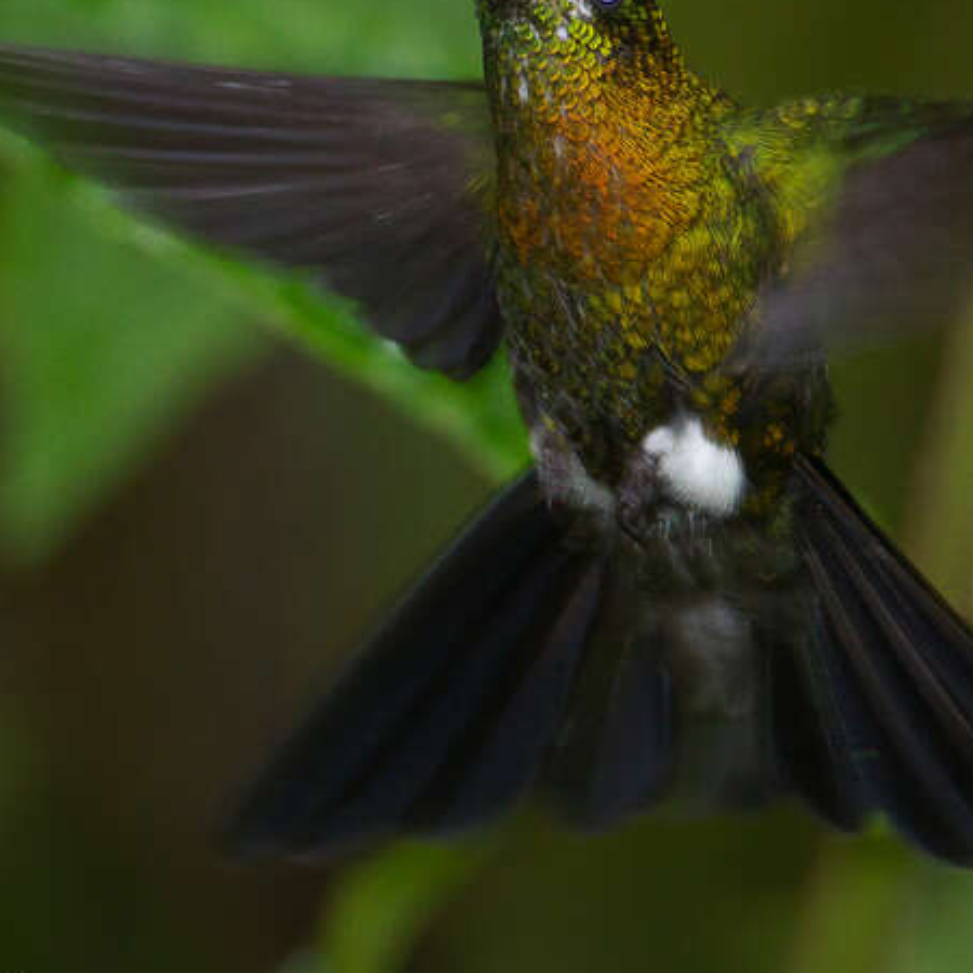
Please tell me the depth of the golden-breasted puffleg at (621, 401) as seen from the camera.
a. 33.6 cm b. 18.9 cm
a. 33.6 cm

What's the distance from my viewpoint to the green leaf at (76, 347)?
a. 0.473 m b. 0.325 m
a. 0.473 m

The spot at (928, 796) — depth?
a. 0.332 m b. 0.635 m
a. 0.332 m

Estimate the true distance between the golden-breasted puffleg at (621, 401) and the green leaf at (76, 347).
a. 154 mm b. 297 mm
a. 154 mm

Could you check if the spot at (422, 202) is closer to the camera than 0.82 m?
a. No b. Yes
b. Yes

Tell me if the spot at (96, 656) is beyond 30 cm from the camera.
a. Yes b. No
a. Yes

